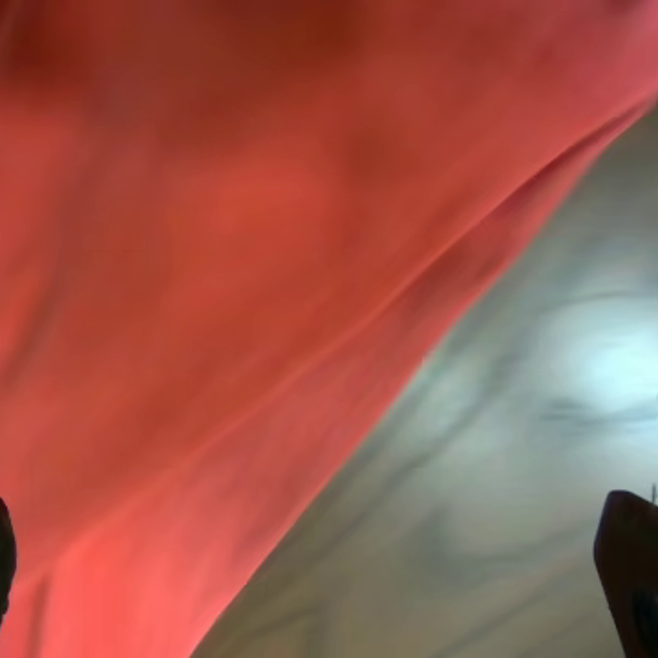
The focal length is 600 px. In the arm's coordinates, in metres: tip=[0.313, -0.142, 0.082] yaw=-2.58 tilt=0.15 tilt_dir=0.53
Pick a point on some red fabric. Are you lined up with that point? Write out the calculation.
Red fabric: at (181, 203)
Going straight down, the gripper lands at: (349, 315)
Offset right in the picture ≈ -0.049 m
Offset up in the picture ≈ 0.032 m
Picture right, in the arm's axes = (cos(yaw), sin(yaw)) = (cos(-2.58), sin(-2.58)) = (-0.846, -0.533)
Picture up, in the arm's axes = (-sin(yaw), cos(yaw)) = (0.533, -0.846)
Move = offset right · picture right + offset up · picture up = -0.049 · (-0.846, -0.533) + 0.032 · (0.533, -0.846) = (0.059, -0.001) m
Target = tip + move = (0.313, -0.142) + (0.059, -0.001) = (0.372, -0.143) m
Length of the move = √(0.059² + (-0.001)²) = 0.059 m
Lined up (within 0.02 m)? 0.059 ≥ 0.02, so no
